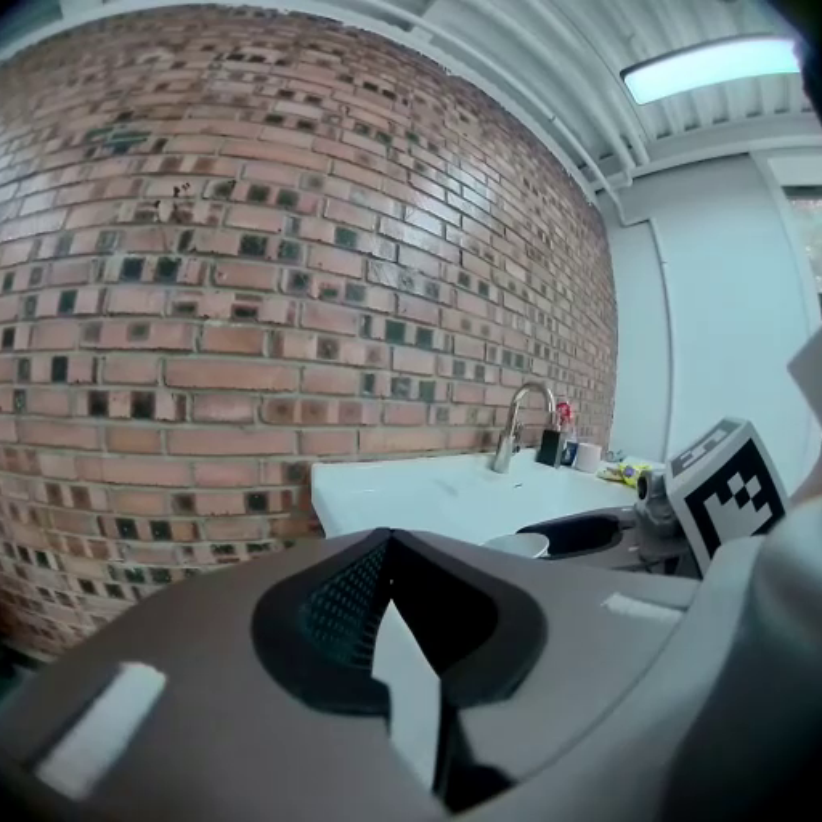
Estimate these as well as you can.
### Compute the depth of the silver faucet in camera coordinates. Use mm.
633 millimeters

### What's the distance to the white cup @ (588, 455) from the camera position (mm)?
706 millimeters

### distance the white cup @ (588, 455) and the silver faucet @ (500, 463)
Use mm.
402 millimeters

